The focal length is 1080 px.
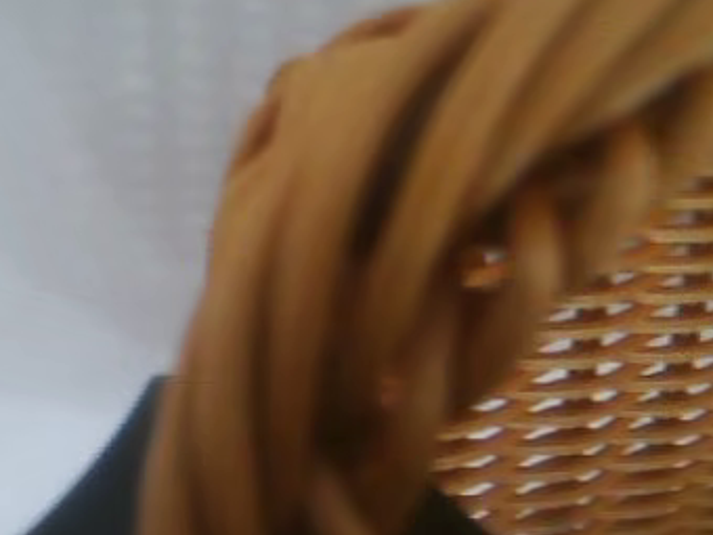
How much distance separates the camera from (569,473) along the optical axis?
0.189 metres

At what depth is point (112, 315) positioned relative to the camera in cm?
22.8

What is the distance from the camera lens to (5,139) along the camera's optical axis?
20.5 centimetres

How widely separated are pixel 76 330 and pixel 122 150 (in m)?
0.041

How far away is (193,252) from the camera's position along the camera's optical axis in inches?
9.07

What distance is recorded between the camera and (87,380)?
0.232 meters

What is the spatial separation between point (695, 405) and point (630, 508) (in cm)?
2.1

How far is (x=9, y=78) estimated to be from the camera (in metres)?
0.201

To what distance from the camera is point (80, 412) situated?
0.769ft

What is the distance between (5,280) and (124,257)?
0.081ft

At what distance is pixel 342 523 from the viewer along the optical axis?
3.46 inches

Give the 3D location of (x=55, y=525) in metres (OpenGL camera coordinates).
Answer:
(-0.024, -0.020, -0.085)

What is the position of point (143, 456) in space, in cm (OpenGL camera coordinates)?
(-1.9, -1.7, -9.7)

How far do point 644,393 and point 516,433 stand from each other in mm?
23

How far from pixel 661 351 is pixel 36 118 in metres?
0.122

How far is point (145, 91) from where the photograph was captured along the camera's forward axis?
0.212 m

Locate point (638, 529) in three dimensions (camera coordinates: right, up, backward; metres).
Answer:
(0.049, -0.046, -0.198)
